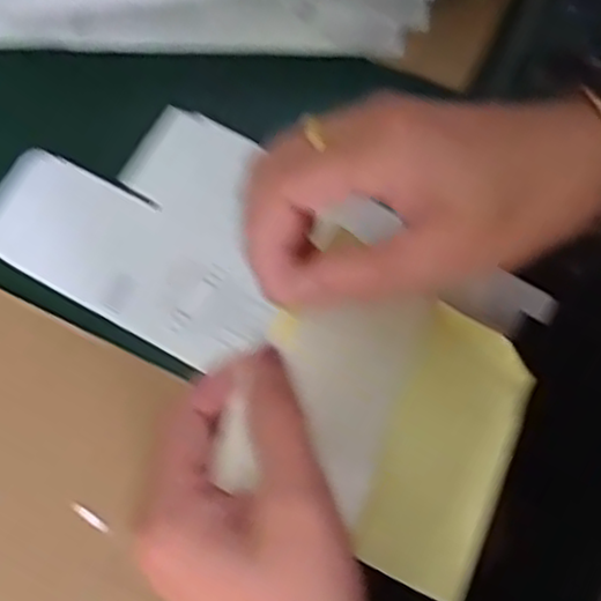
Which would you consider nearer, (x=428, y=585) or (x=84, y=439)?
(x=428, y=585)

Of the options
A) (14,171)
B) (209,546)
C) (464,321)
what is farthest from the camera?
(14,171)

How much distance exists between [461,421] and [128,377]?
16.6 centimetres

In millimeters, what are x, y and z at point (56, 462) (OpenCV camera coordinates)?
(-118, 78, 392)

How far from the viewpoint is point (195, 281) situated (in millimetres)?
412

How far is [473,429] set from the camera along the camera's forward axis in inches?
13.59

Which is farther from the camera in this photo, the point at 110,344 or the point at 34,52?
the point at 34,52

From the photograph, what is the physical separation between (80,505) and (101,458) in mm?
23

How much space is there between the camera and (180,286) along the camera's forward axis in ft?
1.355

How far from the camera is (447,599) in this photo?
0.324 meters

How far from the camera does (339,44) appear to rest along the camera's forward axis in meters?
0.443

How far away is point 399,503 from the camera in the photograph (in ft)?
1.079

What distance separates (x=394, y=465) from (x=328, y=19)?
0.249m

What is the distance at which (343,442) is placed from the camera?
1.080 feet

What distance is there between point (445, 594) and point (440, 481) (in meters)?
0.045

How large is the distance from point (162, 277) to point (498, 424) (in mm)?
184

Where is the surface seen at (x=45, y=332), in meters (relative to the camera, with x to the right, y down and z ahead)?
(-0.130, 0.016, 0.413)

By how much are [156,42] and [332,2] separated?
10.2cm

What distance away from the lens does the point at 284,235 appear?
29.6 cm

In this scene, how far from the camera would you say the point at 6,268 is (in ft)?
1.393

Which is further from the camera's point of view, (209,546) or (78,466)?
(78,466)

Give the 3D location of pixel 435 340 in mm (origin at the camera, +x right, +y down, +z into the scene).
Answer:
(59, 17, 349)

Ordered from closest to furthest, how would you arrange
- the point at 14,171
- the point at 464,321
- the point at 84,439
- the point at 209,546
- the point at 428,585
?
the point at 209,546, the point at 428,585, the point at 464,321, the point at 84,439, the point at 14,171
